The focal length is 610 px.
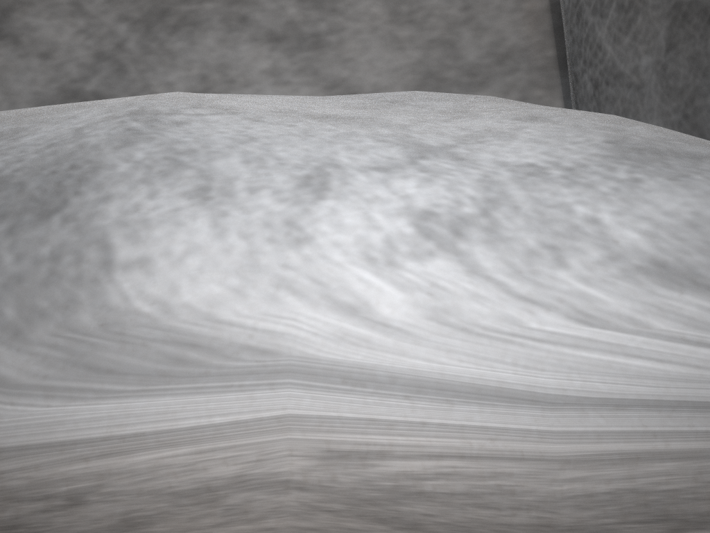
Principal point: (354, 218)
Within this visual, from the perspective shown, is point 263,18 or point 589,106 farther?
point 263,18

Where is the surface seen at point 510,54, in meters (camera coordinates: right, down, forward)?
(0.11, -0.12, 0.43)

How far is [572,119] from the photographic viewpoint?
0.23m

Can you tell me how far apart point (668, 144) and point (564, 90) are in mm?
240

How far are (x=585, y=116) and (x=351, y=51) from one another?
0.23m

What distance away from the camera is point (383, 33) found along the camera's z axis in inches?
17.2

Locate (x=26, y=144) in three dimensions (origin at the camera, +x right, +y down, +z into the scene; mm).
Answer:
(-110, -24, 204)

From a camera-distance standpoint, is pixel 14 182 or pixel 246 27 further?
pixel 246 27

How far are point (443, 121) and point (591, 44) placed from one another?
19 cm

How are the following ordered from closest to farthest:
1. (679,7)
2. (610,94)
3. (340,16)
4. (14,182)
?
1. (14,182)
2. (679,7)
3. (610,94)
4. (340,16)

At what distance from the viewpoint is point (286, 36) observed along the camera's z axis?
439 mm

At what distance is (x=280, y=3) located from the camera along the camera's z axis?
439 millimetres

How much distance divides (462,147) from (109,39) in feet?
1.10

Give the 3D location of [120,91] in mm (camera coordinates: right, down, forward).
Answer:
(-170, -91, 444)

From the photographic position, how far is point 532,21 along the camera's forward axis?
0.43m

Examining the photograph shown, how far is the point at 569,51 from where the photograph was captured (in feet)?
1.33

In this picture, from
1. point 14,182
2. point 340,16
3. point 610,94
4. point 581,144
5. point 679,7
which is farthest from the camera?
point 340,16

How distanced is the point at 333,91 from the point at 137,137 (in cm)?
25

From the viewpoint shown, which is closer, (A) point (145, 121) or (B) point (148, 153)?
(B) point (148, 153)

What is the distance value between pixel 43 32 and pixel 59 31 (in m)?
0.01

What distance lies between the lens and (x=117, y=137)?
20 centimetres

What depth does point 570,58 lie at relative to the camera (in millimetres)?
404

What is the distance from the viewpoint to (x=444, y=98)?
0.31 metres
